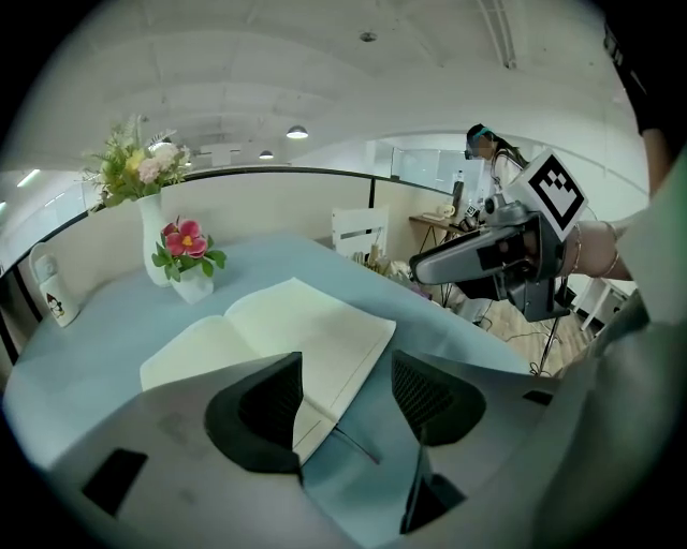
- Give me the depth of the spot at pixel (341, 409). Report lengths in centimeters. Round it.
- 12 cm
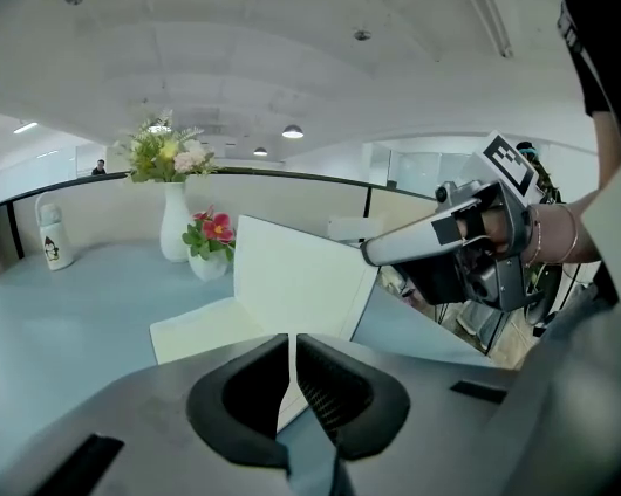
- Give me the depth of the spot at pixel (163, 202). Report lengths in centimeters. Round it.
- 49 cm
